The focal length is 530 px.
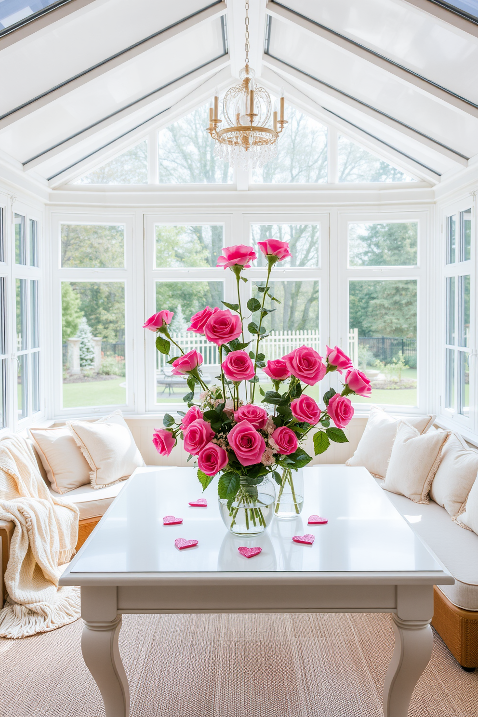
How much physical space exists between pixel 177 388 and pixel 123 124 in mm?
2046

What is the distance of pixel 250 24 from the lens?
3064mm

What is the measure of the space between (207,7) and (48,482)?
10.00 ft

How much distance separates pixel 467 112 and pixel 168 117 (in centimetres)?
219

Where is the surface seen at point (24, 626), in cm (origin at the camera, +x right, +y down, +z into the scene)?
(-105, 131, 260)

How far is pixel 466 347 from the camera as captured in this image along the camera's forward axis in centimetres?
360

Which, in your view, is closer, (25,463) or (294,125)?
(25,463)

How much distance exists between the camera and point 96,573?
1556mm

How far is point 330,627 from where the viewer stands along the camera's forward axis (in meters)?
2.62

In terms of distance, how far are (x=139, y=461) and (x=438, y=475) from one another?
203cm

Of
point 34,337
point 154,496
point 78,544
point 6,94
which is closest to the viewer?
point 154,496

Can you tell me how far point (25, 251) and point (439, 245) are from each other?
3077mm

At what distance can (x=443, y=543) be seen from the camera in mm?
2596

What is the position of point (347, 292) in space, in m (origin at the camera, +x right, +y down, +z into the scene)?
(0.88, -0.53, 4.32)

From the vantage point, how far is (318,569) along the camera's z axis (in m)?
1.57

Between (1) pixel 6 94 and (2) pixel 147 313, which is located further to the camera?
(2) pixel 147 313

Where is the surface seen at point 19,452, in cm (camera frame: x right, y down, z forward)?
(-129, 55, 313)

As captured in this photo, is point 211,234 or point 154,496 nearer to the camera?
point 154,496

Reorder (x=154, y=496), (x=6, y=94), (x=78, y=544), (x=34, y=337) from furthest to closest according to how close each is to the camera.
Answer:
(x=34, y=337) → (x=78, y=544) → (x=6, y=94) → (x=154, y=496)

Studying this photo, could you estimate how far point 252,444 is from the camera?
1529 millimetres

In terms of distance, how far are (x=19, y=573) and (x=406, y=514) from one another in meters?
2.11

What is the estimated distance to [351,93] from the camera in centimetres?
349

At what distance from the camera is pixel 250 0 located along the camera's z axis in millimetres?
2812
